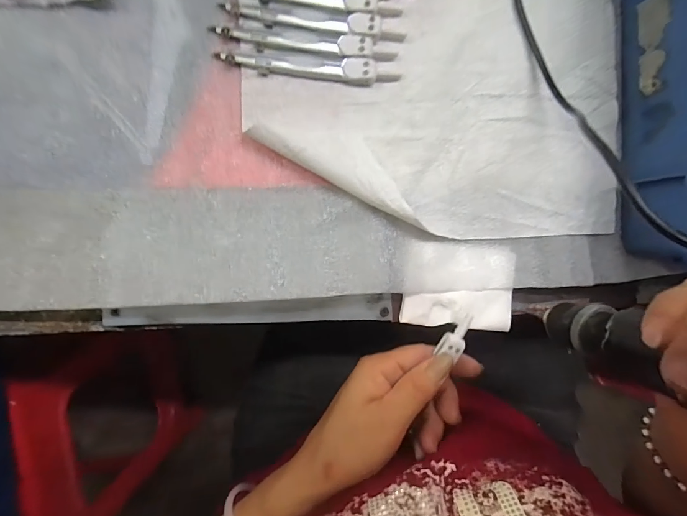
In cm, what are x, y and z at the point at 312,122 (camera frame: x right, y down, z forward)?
(-2.2, -9.3, 24.8)

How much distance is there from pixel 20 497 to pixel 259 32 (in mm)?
578

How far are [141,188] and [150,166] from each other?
1.6 cm

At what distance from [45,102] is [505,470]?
14.96 inches

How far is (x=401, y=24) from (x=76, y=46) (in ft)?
0.737

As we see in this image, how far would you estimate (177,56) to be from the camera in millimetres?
251

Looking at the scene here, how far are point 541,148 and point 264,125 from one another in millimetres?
208

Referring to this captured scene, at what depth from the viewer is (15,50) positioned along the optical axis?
0.785 ft

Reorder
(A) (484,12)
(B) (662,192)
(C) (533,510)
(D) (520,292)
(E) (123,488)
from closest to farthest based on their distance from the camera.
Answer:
(C) (533,510) < (B) (662,192) < (A) (484,12) < (D) (520,292) < (E) (123,488)

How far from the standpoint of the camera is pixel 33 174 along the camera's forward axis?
0.245m

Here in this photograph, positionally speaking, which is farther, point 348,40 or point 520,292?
point 520,292

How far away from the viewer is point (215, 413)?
3.116 ft

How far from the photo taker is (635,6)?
0.873 ft

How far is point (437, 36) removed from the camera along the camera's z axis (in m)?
0.266

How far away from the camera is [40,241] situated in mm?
241

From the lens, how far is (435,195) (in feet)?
0.885

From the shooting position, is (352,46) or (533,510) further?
(352,46)

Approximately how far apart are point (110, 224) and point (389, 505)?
24.6 cm

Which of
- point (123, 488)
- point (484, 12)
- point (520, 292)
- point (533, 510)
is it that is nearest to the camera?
point (533, 510)

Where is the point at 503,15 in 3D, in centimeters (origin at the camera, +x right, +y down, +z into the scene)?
(12.2, -18.5, 27.3)

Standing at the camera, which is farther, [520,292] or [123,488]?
[123,488]

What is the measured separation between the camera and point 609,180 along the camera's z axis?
28.2cm

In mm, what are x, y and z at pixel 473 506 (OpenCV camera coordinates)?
(73, 140, 202)
